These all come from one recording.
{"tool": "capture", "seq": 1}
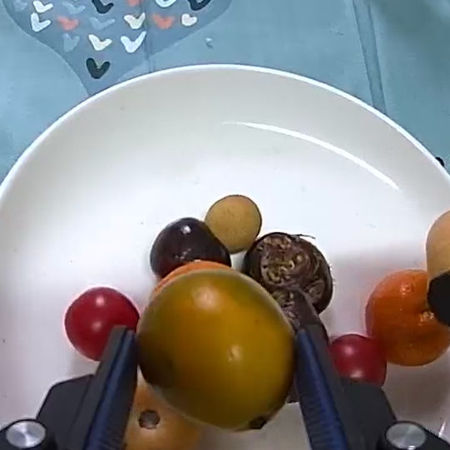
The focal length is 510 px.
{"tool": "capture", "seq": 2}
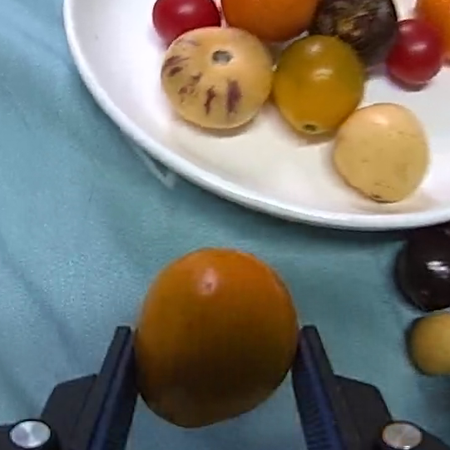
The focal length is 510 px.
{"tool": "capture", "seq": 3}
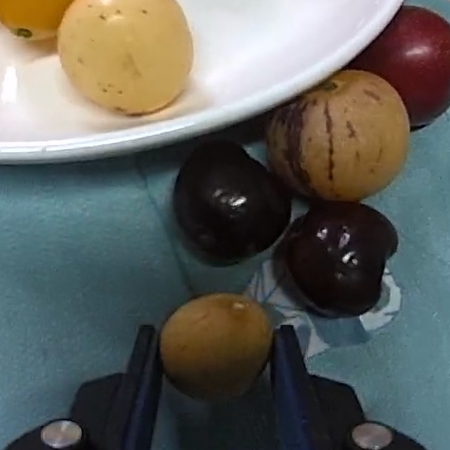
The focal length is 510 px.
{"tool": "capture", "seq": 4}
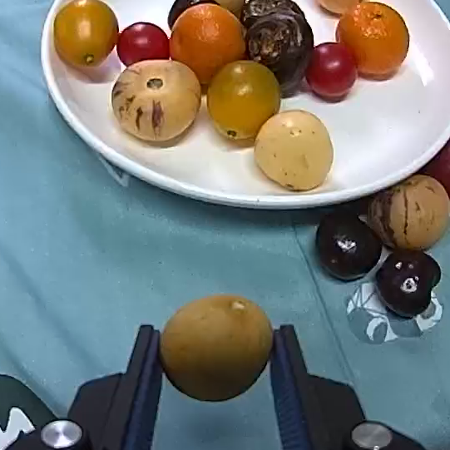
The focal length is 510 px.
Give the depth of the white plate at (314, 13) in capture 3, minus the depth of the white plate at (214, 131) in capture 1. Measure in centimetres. -10.3cm
